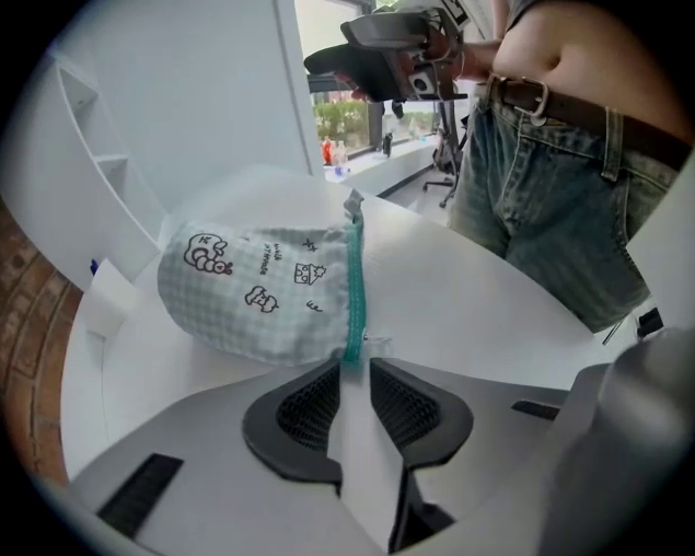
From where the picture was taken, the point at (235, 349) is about 106 millimetres away.
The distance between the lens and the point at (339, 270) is 147 millimetres.
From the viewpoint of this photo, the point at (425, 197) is 1627 millimetres away.
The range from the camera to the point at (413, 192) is 1697 millimetres.
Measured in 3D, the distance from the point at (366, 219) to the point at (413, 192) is 1887 millimetres.
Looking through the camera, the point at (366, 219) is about 211 millimetres away.
